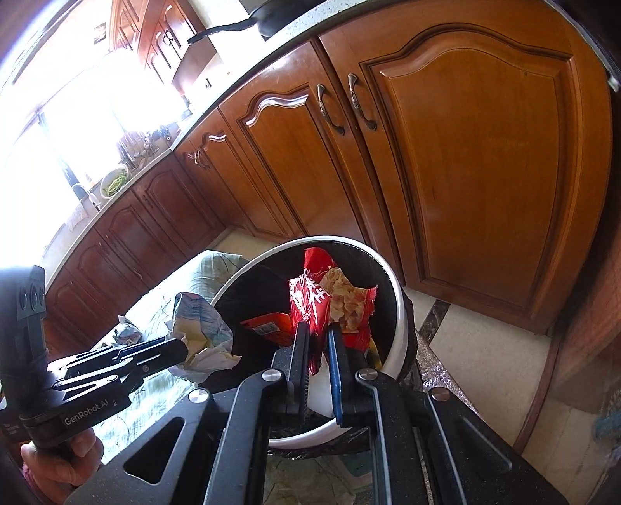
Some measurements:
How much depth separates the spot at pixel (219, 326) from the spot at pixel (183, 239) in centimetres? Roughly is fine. 126 centimetres
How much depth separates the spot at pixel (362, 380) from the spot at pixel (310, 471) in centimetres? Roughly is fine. 14 centimetres
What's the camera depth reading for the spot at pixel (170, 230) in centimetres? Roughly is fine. 135 centimetres
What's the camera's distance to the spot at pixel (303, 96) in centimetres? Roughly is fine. 39 centimetres
